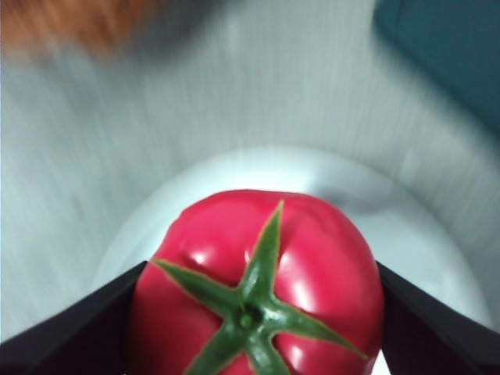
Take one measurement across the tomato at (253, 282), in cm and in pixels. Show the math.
Actual size ≈ 6.6 cm
Endpoints: (137, 282), (380, 282)
Apparent size = 380 - 137 = 243 px
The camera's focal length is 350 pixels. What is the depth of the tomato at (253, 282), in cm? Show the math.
Distance from the camera = focal length × actual size / apparent size = 350 × 6.6 / 243 = 9.5 cm
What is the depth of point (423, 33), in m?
0.182
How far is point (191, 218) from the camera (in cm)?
10.1
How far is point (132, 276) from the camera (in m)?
0.108
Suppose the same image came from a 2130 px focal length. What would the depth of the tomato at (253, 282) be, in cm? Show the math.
Distance from the camera = focal length × actual size / apparent size = 2130 × 6.6 / 243 = 57.9 cm
